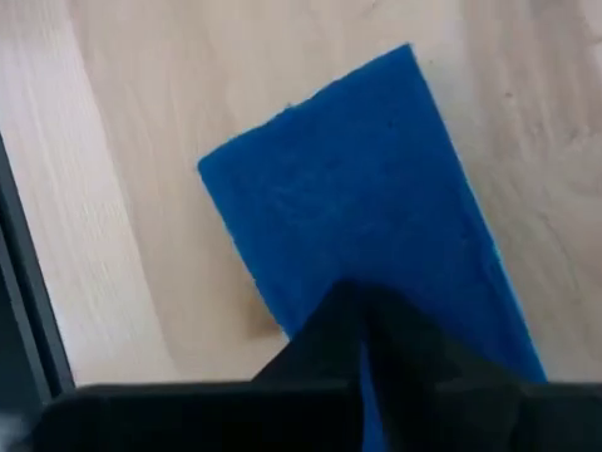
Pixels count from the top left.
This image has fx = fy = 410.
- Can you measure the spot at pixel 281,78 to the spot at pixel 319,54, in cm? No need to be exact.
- 1 cm
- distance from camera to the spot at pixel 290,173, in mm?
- 97 mm
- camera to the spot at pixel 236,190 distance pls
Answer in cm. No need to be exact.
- 10 cm
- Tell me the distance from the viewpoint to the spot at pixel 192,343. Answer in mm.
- 121 mm
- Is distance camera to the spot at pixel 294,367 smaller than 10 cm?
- yes
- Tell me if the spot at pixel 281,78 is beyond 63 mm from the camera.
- yes
